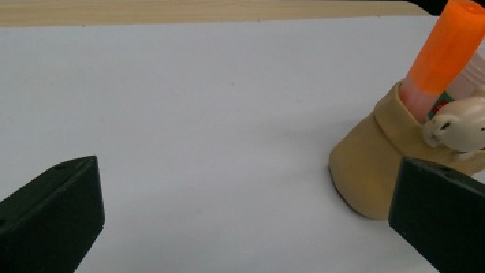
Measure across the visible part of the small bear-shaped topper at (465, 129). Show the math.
True size ≈ 2.6 cm
Edge pixels: (452, 102), (476, 150)
Size in pixels = √((476 - 452)² + (150 - 102)²) = 54 px
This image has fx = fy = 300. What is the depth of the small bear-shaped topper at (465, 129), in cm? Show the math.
Depth = focal length × true size / size in pixels = 300 × 2.6 / 54 = 14.4 cm
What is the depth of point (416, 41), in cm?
40.9
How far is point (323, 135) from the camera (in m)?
0.259
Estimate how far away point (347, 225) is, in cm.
20.7
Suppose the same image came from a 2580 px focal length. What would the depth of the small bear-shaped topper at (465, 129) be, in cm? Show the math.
Depth = focal length × true size / size in pixels = 2580 × 2.6 / 54 = 124.2 cm
